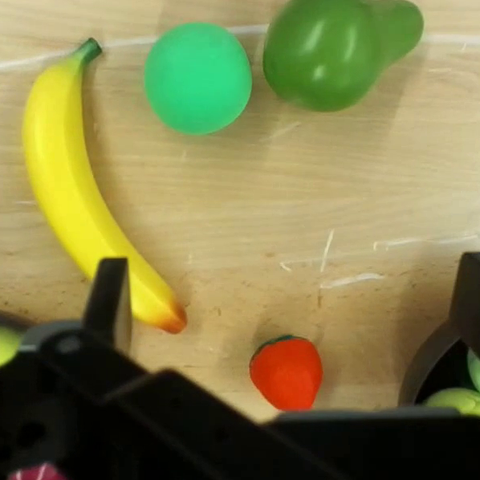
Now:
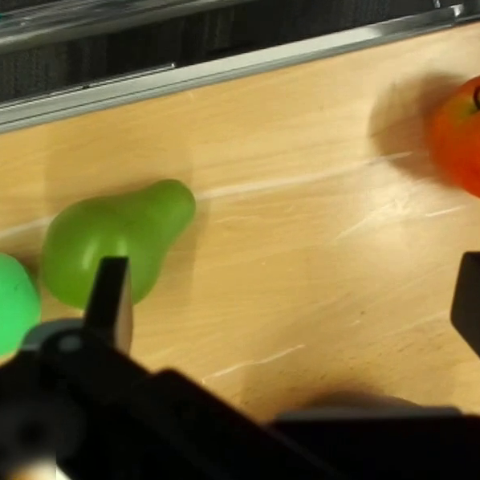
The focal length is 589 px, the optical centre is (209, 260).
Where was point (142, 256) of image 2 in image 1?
[373, 41]
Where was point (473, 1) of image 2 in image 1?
out of view
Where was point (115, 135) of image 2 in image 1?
out of view
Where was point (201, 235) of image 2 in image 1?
[411, 81]
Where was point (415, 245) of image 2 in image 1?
out of view
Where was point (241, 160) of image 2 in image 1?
[471, 12]
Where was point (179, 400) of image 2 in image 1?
on the gripper
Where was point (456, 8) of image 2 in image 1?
out of view
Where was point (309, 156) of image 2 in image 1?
out of view
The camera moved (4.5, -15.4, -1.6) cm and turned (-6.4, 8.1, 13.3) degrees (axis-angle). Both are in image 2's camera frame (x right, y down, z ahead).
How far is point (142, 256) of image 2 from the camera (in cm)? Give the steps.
Match in image 1: (373, 41)
Lens distortion: small
With the camera's turn undone = (373, 41) rotated by (6.4, -8.1, -13.3) degrees = (230, -55)
Parallax in y = -55 - 256 = -311 px
Pixels from centre = -55 - 260 = -315 px
Depth = (focal length × move down - pixels from centre × move ahead) / parallax = (589 × (-15.4) - (-315) × (-1.6)) / (-311) = (-9070.6 - 504) / (-311) = -9574.6 / (-311) = 30.8 cm
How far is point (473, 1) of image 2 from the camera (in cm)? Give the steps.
Match in image 1: out of view, so can't triangulate
Estimated depth ≈ 36.8 cm
